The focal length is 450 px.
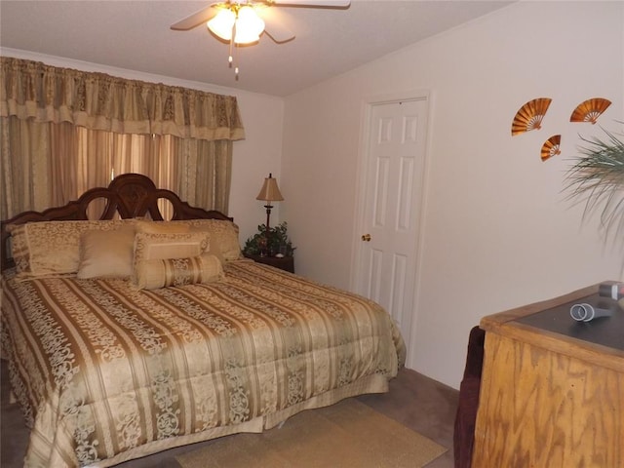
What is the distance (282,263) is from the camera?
431 cm

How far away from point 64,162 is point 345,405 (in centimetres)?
278

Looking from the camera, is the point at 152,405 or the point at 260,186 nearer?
the point at 152,405

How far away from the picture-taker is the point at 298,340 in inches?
92.0

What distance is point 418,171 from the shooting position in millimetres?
3328

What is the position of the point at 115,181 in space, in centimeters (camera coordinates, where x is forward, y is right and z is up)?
(364, -159, 42)

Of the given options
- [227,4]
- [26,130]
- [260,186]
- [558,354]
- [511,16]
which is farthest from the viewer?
[260,186]

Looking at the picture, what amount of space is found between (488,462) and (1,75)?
12.1 ft

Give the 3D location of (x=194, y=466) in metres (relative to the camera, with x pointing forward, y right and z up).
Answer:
(2.14, -0.56, -1.11)

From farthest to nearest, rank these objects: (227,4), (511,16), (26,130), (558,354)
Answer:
(26,130), (511,16), (227,4), (558,354)

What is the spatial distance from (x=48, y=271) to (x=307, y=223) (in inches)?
88.9

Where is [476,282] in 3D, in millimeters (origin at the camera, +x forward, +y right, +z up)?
(2953, 1080, -317)

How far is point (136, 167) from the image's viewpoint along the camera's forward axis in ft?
12.7

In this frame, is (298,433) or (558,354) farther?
(298,433)

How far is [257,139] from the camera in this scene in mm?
4602

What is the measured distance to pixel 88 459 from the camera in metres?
1.72

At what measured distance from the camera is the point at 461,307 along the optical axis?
3.05m

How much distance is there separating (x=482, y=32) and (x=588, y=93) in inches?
31.8

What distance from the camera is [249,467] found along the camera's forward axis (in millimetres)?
2145

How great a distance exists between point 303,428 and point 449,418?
895 mm

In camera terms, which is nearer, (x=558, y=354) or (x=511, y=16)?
(x=558, y=354)

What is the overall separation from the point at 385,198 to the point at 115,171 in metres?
2.26

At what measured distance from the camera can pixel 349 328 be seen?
2557 millimetres
